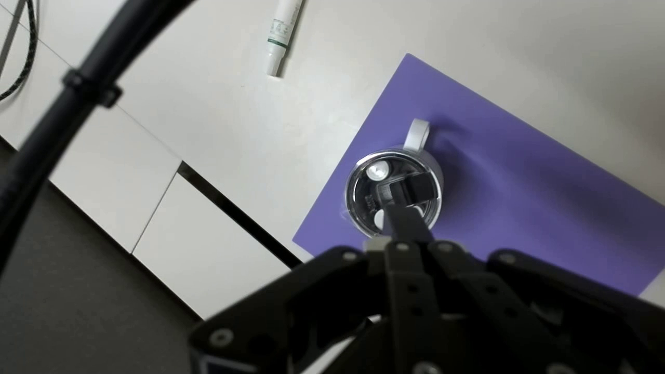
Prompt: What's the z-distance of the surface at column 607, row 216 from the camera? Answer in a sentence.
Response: The camera is separated from the surface at column 607, row 216 by 37.4 cm.

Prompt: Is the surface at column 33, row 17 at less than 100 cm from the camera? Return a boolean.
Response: true

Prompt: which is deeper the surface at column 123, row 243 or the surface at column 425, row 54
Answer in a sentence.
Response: Of the surface at column 123, row 243 and the surface at column 425, row 54, the one with the larger depth is the surface at column 123, row 243.

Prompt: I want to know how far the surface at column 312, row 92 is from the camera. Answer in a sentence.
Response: Relative to the camera, the surface at column 312, row 92 sits at a depth of 44.3 cm.

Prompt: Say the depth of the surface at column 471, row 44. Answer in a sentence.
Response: From the look of it, the surface at column 471, row 44 is 38.5 cm from the camera.

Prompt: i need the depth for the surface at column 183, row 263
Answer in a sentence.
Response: The surface at column 183, row 263 is at a depth of 54.1 cm.

